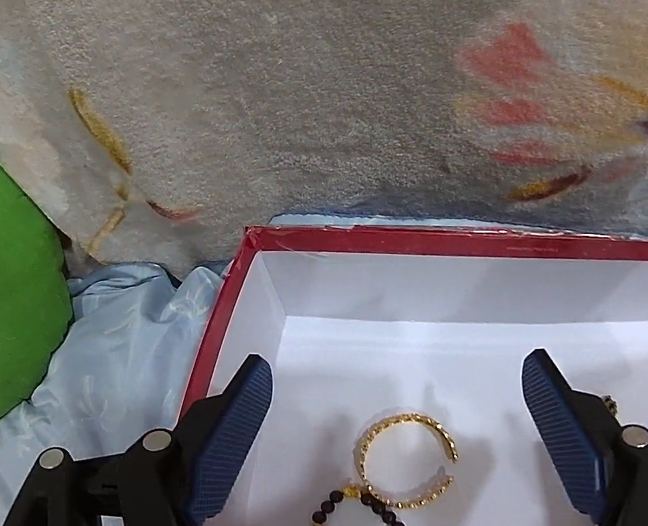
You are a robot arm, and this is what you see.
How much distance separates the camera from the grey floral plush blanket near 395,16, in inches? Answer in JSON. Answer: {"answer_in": 6.3}
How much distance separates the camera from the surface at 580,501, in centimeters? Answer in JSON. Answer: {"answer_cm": 6.3}
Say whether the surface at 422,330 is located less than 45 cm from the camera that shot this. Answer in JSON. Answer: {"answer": true}
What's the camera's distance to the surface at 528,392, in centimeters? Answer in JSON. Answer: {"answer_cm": 10.5}
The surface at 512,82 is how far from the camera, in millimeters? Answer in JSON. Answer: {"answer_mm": 177}
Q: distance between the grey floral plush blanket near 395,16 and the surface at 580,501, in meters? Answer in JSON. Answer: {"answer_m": 0.194}
